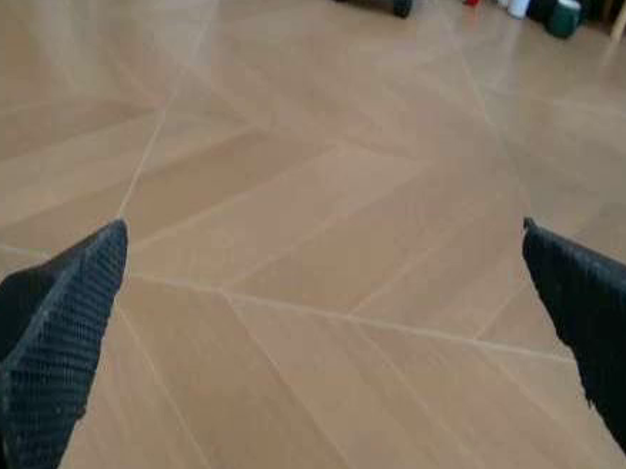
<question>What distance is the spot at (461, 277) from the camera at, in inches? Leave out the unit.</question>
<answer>34</answer>
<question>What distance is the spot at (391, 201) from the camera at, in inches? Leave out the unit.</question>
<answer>38</answer>
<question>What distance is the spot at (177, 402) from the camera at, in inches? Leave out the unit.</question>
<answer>23</answer>
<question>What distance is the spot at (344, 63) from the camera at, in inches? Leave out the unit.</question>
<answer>53</answer>
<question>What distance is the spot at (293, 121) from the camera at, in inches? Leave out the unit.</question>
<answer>43</answer>
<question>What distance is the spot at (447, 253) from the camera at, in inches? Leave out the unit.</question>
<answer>35</answer>
